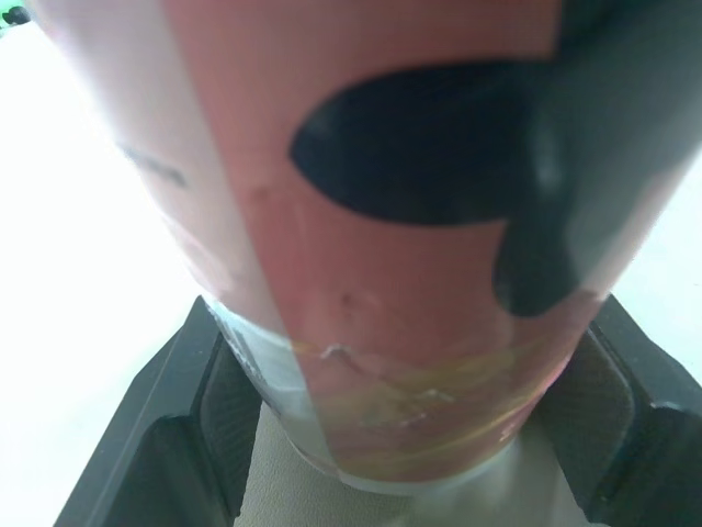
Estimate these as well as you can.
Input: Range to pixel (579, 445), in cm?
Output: 6.8cm.
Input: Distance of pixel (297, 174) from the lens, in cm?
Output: 4.2cm.
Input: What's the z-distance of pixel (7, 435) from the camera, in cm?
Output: 10.4cm.
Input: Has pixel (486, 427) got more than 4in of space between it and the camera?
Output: No.
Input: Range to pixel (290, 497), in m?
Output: 0.079m.
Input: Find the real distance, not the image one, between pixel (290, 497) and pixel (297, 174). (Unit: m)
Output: 0.064m.
